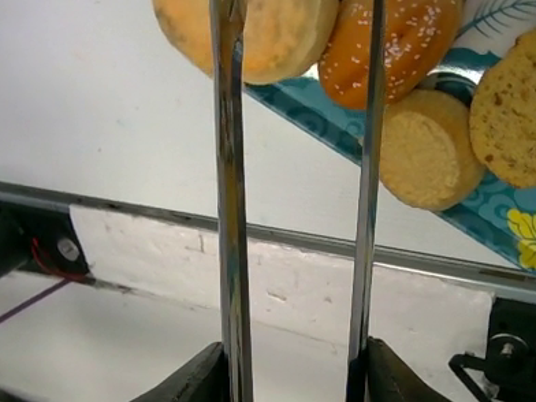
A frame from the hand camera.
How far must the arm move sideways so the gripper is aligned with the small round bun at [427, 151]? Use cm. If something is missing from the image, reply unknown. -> Roughly 6.3 centimetres to the right.
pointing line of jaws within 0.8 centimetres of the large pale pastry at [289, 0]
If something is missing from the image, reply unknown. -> Nope
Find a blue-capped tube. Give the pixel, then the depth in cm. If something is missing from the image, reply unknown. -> unknown
